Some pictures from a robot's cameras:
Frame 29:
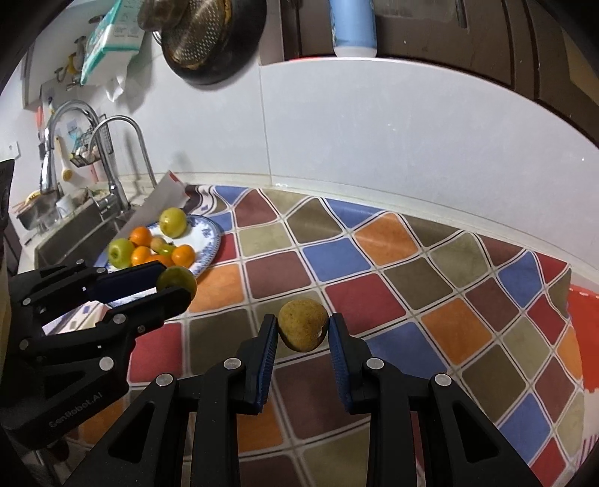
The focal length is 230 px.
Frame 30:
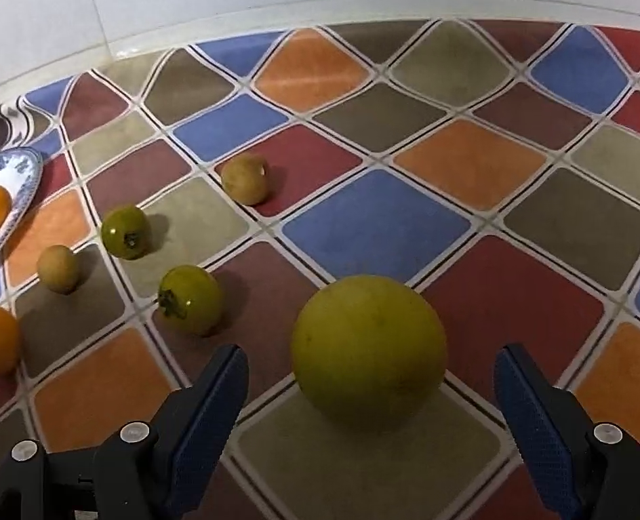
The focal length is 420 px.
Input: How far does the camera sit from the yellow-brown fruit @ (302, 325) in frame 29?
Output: 4.2 in.
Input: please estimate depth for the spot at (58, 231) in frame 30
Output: 9.3 in.
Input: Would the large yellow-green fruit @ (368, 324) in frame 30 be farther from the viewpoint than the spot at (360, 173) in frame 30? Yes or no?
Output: No.
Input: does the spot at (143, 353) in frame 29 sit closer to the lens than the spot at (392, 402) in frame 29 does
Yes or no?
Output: No.
